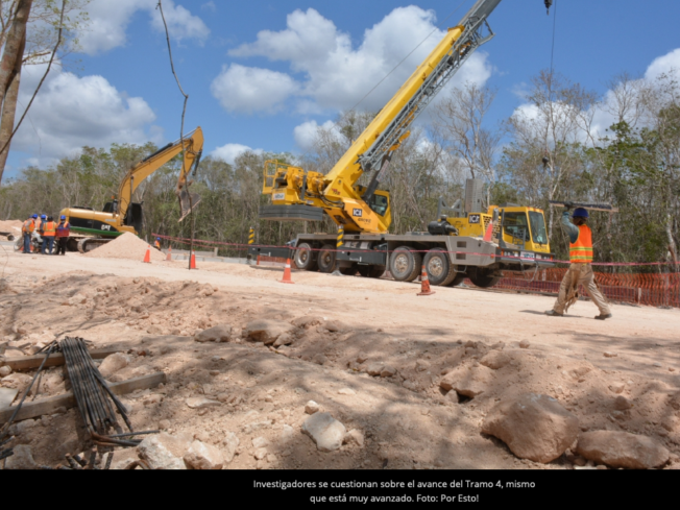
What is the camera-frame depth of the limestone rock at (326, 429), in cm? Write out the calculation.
Opposite edges: (308, 415), (340, 447)
Actual span across the line of sight ≈ 27.2 cm
Span in pixels = √((340 - 308)² + (447 - 415)²) = 45 px
Focal length ≈ 510 px
Distance from the camera = focal length · actual span / span in pixels = 510 · 27.2 / 45 = 308.3 cm
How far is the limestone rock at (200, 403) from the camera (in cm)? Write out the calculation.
Opposite edges: (185, 402), (220, 402)
Actual span across the line of sight ≈ 24.9 cm
Span in pixels = 220 - 185 = 35 px
Distance from the camera = focal length · actual span / span in pixels = 510 · 24.9 / 35 = 362.8 cm
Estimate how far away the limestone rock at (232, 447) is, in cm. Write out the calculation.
Opposite edges: (232, 431), (226, 464)
Actual span across the line of sight ≈ 19.4 cm
Span in pixels = √((232 - 226)² + (464 - 431)²) = 34 px
Distance from the camera = focal length · actual span / span in pixels = 510 · 19.4 / 34 = 291.0 cm
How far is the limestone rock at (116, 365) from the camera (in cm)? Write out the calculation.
Opposite edges: (100, 372), (129, 355)
Actual span across the line of sight ≈ 29.2 cm
Span in pixels = √((129 - 100)² + (372 - 355)²) = 34 px
Distance from the camera = focal length · actual span / span in pixels = 510 · 29.2 / 34 = 438.0 cm
